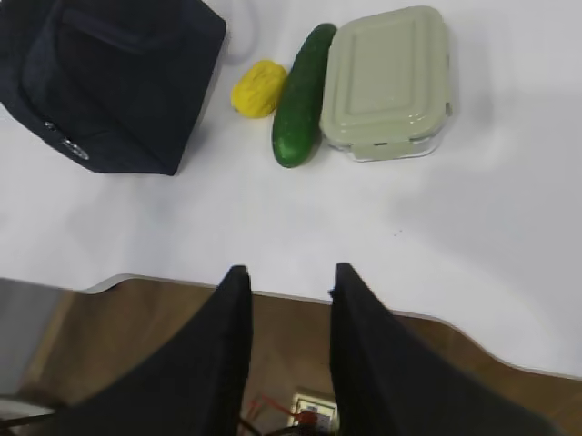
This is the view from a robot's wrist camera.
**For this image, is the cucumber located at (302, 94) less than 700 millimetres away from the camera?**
yes

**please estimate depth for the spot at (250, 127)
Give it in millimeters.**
495 millimetres

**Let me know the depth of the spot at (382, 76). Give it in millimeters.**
376 millimetres

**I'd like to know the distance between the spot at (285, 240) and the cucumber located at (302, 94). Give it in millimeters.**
141 millimetres

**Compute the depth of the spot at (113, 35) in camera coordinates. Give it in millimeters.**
391 millimetres

